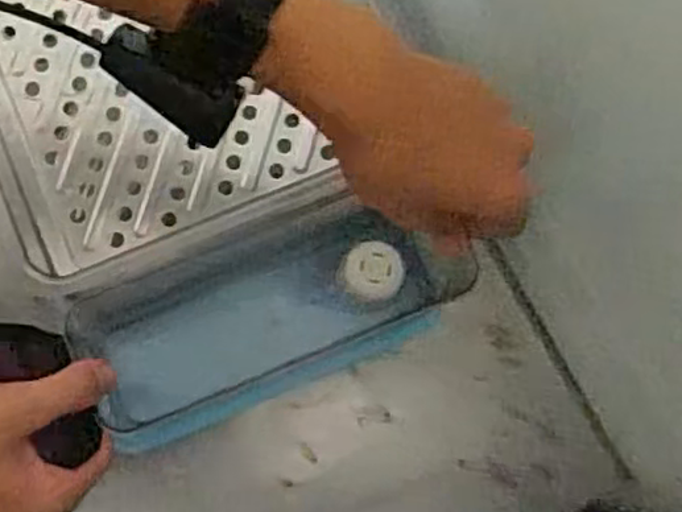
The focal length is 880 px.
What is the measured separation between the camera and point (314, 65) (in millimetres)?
380

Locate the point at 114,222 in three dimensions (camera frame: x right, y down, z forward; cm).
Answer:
(-14.6, -2.2, 55.1)

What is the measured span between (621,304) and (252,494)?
31.5 centimetres

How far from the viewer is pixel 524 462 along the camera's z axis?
27.52 inches

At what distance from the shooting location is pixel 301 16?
14.78 inches

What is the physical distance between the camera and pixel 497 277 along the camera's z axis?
2.333 feet

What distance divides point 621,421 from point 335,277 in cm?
26.8

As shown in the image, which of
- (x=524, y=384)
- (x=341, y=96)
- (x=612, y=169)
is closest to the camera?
(x=341, y=96)

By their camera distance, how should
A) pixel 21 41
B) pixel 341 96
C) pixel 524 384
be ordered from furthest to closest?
pixel 524 384 → pixel 21 41 → pixel 341 96

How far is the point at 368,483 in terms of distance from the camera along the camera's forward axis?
0.69 m

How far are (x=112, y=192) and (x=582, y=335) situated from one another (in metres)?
0.38

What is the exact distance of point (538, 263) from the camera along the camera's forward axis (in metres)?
0.70

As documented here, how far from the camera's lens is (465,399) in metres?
0.71

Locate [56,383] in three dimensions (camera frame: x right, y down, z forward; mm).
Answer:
(-145, 65, 433)

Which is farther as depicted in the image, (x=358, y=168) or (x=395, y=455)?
(x=395, y=455)

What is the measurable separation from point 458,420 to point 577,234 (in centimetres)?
16.9

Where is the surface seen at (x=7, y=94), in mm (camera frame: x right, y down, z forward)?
(-220, -107, 556)

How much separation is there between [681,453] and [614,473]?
51mm

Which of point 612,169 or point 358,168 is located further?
point 612,169

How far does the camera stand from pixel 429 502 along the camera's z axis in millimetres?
692

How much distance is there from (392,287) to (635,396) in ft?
0.78

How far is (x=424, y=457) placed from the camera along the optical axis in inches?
27.39

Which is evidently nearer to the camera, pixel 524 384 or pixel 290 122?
pixel 290 122
